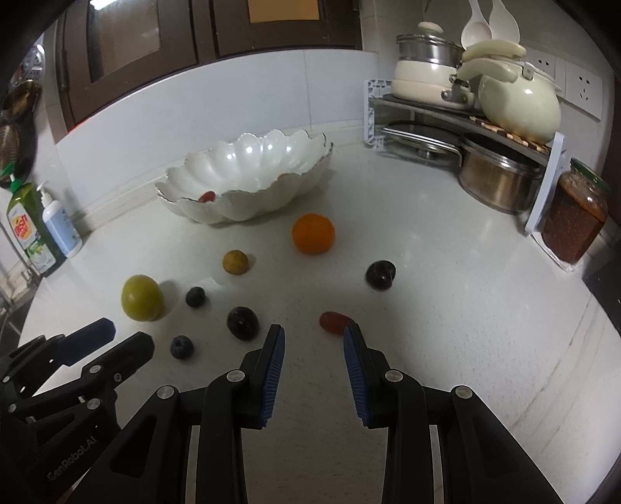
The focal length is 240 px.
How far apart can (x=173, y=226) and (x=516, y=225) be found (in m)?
0.55

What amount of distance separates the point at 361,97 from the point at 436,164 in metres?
0.24

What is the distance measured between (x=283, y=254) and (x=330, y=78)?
1.425 ft

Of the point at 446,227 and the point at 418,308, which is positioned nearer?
the point at 418,308

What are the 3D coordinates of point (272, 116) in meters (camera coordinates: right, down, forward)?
(-0.089, -0.320, 0.433)

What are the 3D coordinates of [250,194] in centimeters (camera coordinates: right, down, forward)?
(-6.8, -7.7, 24.4)

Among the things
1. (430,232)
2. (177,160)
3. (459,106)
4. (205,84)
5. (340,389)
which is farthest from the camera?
(177,160)

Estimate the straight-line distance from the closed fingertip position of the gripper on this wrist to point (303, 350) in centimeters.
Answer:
6.1

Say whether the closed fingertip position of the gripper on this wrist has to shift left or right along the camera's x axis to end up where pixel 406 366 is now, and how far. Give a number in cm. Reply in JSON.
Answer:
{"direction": "right", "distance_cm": 6.9}

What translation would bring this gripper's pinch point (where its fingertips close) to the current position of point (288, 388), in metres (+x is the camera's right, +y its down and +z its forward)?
(-0.020, 0.054, 0.030)

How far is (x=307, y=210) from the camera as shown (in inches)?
12.69

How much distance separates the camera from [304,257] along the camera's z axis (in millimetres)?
256

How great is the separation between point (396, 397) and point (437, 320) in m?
0.15

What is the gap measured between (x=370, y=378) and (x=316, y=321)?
0.409 feet

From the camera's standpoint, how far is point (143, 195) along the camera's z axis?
41.0 centimetres

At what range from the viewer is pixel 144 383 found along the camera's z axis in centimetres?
15.7

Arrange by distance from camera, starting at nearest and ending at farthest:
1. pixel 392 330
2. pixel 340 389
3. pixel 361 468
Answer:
pixel 361 468, pixel 340 389, pixel 392 330

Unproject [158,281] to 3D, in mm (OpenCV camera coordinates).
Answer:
(-189, 19, 247)

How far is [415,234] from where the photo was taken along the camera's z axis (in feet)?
0.89

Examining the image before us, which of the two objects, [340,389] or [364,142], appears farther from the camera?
[364,142]

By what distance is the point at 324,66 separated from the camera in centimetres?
38.5

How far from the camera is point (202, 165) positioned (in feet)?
1.30

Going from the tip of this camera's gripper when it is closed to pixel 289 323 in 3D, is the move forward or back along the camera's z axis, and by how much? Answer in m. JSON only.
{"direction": "forward", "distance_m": 0.070}

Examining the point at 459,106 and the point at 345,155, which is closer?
the point at 459,106

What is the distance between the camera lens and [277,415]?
0.14 m

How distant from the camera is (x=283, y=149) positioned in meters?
0.42

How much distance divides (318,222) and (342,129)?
1.248 feet
